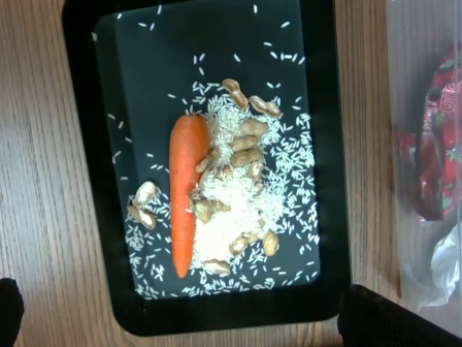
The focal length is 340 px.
[INFO] sideways move to the red wrapper at 443,148: 18.2 cm right.
[INFO] the black tray at 96,148 left or right of hand: Left.
[INFO] end effector lateral offset to the carrot at 186,189: 0.4 cm right.
[INFO] end effector to the black tray at 96,148 axial: 19.1 cm.
